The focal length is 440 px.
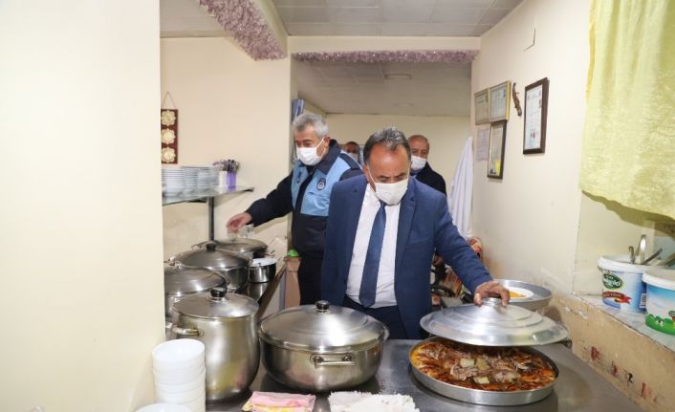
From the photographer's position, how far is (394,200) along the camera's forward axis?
1.78 m

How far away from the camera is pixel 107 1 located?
893 mm

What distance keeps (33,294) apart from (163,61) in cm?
343

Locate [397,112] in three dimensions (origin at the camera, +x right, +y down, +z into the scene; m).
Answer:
(1.11, -1.74, 8.19)

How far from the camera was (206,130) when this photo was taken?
12.2 feet

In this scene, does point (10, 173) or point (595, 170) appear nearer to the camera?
point (10, 173)

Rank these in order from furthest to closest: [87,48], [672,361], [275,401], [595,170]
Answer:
1. [595,170]
2. [672,361]
3. [275,401]
4. [87,48]

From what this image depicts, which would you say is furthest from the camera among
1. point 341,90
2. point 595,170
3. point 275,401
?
point 341,90

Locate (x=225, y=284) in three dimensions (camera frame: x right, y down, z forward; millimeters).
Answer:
(-418, 292, 1642)

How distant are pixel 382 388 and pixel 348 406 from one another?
167 millimetres

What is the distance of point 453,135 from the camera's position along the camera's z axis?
855cm

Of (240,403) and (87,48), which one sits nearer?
(87,48)

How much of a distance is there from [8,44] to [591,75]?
195cm

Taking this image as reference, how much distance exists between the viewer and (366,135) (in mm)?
8656

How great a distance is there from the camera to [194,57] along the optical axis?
3.69 meters

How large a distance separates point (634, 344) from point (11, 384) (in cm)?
178

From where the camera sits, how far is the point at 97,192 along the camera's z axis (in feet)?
2.88

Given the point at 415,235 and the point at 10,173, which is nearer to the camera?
the point at 10,173

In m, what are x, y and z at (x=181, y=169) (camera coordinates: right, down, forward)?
(-0.71, -0.17, 2.00)

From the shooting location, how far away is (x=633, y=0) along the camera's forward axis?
1.52 m

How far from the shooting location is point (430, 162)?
8.64 metres

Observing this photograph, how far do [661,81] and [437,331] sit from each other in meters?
1.04

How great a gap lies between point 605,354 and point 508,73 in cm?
195
